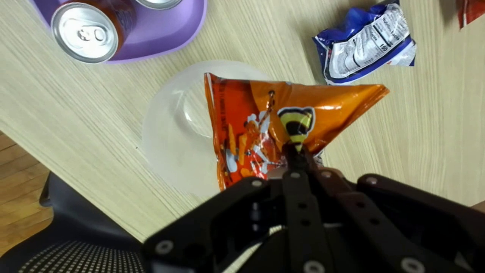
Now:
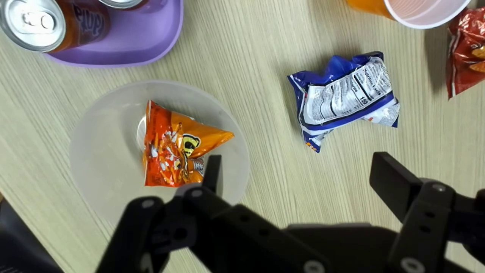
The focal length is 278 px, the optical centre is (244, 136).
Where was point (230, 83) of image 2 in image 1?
[254, 50]
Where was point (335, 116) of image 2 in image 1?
[358, 67]
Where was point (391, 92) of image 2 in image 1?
[408, 35]
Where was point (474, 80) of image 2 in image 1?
[484, 9]
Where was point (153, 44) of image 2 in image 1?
[179, 27]
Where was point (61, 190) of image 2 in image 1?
[119, 173]
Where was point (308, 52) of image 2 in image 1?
[325, 6]
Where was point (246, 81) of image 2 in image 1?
[269, 46]
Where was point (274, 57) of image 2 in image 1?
[293, 17]
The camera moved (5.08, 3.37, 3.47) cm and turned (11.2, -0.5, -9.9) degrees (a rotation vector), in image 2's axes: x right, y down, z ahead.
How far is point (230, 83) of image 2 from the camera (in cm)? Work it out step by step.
Match in image 1: (254, 50)
Lens distortion: small
Corrected for the turn = (254, 50) rotated by (-11.2, 0.5, 9.9) degrees = (265, 110)
Shift in x = 265 - 230 = 35 px
Pixels from centre = 265 - 244 = 21 px
Depth = (focal length * move right - pixels from centre * move ahead) / shift = (278 * 5.08 - 21 * 3.47) / 35 = (1412.24 - 72.87) / 35 = 1339.37 / 35 = 38.3 cm
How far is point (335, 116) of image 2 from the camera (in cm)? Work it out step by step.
Match in image 1: (358, 67)
Lens distortion: small
Corrected for the turn = (358, 67) rotated by (-11.2, 0.5, 9.9) degrees = (364, 143)
Shift in x = 364 - 335 = 29 px
Pixels from centre = 364 - 244 = 120 px
Depth = (focal length * move right - pixels from centre * move ahead) / shift = (278 * 5.08 - 120 * 3.47) / 29 = (1412.24 - 416.4) / 29 = 995.84 / 29 = 34.3 cm
